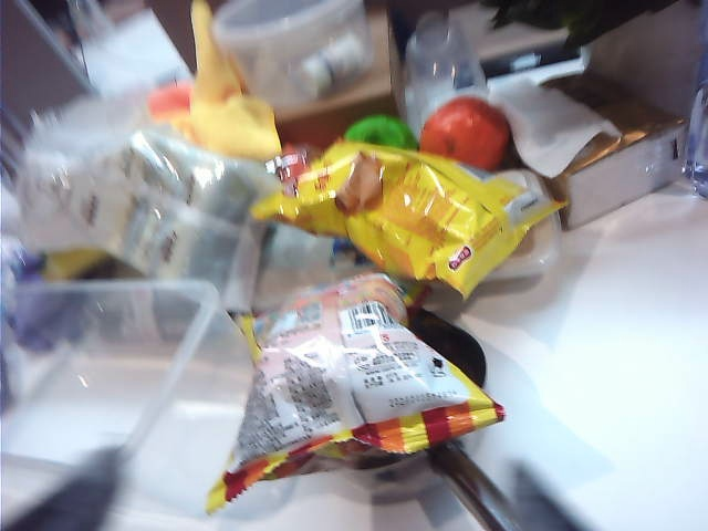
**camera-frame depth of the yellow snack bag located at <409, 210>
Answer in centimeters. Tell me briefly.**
Maybe 33.8 cm.

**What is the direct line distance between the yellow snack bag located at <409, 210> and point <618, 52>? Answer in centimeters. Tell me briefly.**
Roughly 22.4 cm in a straight line.

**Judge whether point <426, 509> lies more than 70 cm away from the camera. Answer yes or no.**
No

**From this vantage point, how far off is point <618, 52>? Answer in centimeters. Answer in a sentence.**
I'd say 39.9 cm.

